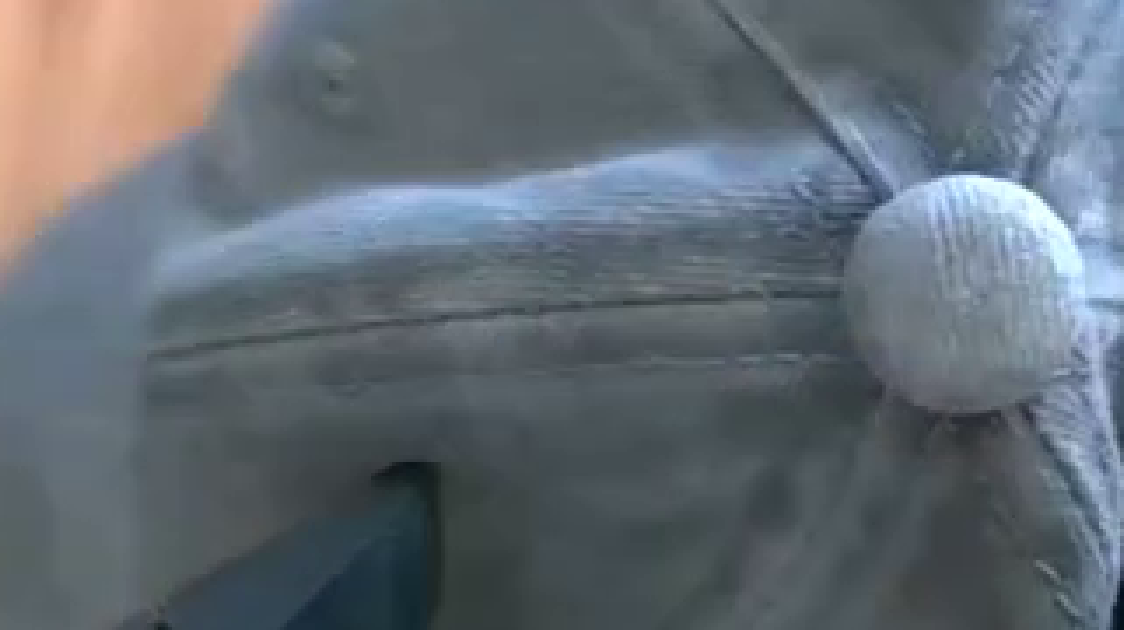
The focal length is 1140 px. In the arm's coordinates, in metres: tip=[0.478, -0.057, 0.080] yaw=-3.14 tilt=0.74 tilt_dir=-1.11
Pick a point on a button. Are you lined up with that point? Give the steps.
Button: pixel (964, 292)
Where the gripper would land, going straight down: (782, 502)
Gap right in the image ≈ 0.021 m
Gap up in the image ≈ 0.010 m
Image right, in the arm's axes = (cos(yaw), sin(yaw)) = (cos(-3.14), sin(-3.14)) = (-1.000, -0.002)
Image up, in the arm's axes = (-sin(yaw), cos(yaw)) = (0.002, -1.000)
Move = gap right * image right + gap up * image up = 0.021 * (-1.000, -0.002) + 0.010 * (0.002, -1.000) = (-0.021, -0.010) m
New position = tip + move = (0.478, -0.057) + (-0.021, -0.010) = (0.457, -0.067) m
Distance to move = sqrt((-0.021)^2 + (-0.010)^2) = 0.023 m
Lined up (within 0.02 m)? 0.023 >= 0.02, so no
